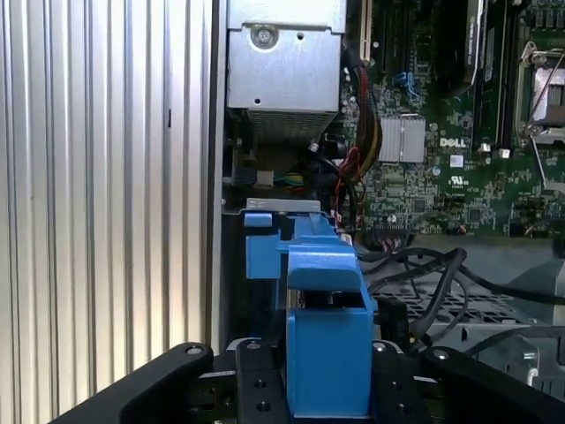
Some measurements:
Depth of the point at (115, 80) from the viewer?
I'd say 341 mm.
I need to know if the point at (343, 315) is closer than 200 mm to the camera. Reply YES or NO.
YES
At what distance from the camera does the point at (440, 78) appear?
The point at (440, 78) sits about 317 mm away.
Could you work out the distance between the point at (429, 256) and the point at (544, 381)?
137 mm or so.
